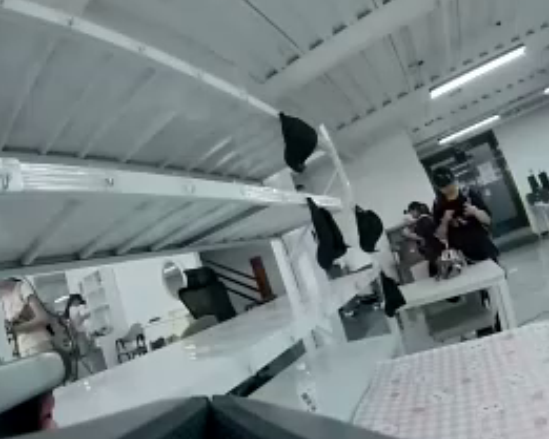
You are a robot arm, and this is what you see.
Need depth of the spot at pixel (38, 13) from the camera.
=> About 50.0 cm.
Are the camera and the spot at pixel (350, 410) separated by more than 50 cm?
=> Yes.
From the camera, how far is the spot at pixel (354, 408)?
=> About 98.6 cm.
